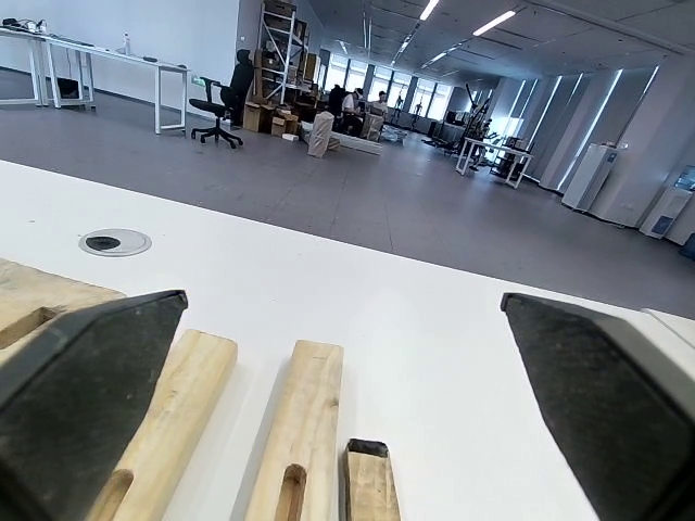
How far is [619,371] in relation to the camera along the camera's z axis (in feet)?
0.184

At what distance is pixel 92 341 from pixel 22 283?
0.237 metres

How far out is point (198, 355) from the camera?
0.668 feet

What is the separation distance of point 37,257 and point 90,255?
3.7cm

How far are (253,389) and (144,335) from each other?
141 mm

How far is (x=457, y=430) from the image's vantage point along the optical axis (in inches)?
8.52

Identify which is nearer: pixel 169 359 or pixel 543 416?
pixel 543 416

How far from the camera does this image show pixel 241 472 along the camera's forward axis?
0.160m

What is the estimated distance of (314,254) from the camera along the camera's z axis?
1.308ft

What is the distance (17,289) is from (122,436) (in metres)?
0.225

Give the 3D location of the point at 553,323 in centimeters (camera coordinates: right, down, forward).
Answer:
(4.6, 1.0, 7.4)

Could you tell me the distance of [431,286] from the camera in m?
0.400

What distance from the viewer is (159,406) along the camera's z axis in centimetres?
17.0

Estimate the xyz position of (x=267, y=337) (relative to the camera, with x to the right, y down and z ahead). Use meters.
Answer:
(-0.060, 0.045, 0.252)

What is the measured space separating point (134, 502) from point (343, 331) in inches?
6.99

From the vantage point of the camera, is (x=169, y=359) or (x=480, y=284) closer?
(x=169, y=359)

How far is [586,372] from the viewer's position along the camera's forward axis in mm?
63

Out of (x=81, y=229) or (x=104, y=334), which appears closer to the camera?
(x=104, y=334)

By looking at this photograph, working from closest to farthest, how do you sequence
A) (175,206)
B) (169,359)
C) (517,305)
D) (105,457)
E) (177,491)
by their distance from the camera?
(105,457)
(517,305)
(177,491)
(169,359)
(175,206)

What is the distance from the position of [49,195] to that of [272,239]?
0.254m

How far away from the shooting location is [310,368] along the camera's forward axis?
0.692 ft

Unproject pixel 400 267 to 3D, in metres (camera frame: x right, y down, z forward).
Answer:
(0.070, -0.015, 0.422)

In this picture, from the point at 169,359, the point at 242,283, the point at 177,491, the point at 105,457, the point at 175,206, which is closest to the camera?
the point at 105,457
